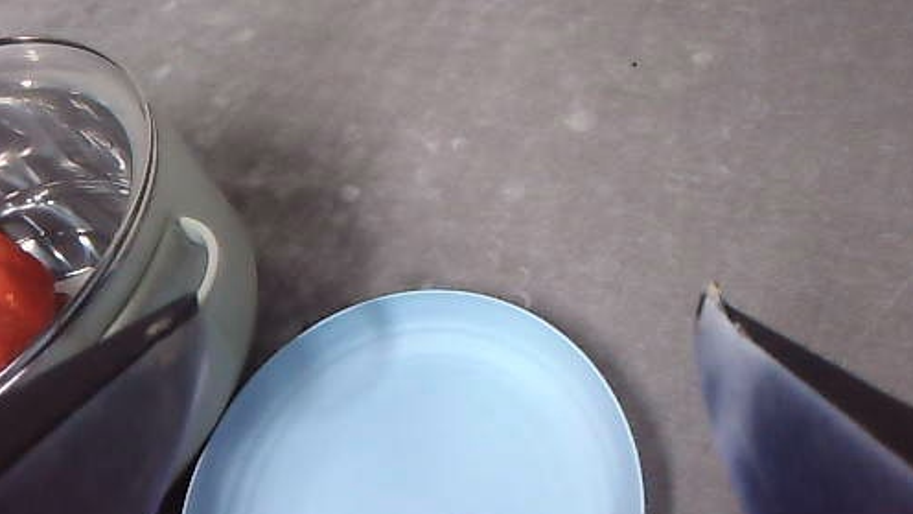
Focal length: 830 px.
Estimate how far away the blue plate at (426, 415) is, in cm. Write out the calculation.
Physical span ≈ 19.4 cm
Opposite edges: (207, 445), (634, 445)
Apparent span = 634 - 207 = 427 px
Distance = focal length * physical span / apparent span = 830 * 19.4 / 427 = 37.7 cm
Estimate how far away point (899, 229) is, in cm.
41.0
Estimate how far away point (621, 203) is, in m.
0.46
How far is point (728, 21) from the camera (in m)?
0.53
